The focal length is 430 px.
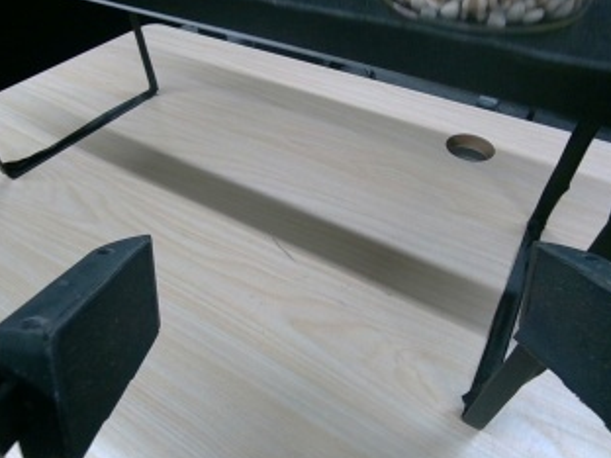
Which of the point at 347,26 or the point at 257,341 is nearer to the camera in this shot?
the point at 347,26

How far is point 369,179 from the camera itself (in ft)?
1.355

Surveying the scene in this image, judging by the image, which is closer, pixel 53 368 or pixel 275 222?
pixel 53 368

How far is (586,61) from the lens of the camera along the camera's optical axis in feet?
0.350

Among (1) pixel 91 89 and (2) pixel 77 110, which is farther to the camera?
(1) pixel 91 89

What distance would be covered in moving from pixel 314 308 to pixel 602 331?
9.70 inches

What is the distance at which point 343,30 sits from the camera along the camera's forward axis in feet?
0.438

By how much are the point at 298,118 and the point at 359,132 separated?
0.072 meters

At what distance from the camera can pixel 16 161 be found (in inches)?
16.41

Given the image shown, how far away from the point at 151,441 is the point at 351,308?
155mm

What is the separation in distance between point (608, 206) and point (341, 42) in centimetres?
36.3

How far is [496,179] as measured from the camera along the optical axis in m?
0.413

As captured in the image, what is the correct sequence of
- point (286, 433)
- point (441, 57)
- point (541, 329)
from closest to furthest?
point (541, 329) < point (441, 57) < point (286, 433)

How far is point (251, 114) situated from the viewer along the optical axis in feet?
1.619

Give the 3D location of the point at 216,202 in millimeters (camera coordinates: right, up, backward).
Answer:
(-82, 24, -390)

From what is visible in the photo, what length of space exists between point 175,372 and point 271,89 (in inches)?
14.79

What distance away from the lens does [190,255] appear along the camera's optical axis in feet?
1.135

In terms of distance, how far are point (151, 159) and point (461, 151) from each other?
320mm

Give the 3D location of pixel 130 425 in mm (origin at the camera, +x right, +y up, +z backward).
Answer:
(-106, -119, -255)

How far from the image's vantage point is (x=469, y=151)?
443mm

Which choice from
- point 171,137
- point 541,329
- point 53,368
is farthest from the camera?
point 171,137

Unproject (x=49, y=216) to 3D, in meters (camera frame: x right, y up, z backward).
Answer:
(-0.230, 0.012, -0.379)

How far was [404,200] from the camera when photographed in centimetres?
39.1
